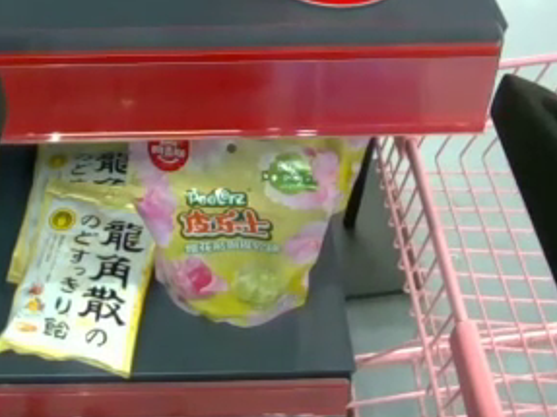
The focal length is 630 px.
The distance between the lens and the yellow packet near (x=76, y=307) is 602 millimetres.
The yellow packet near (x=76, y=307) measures 123 millimetres across.
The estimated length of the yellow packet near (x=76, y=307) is 182 millimetres.
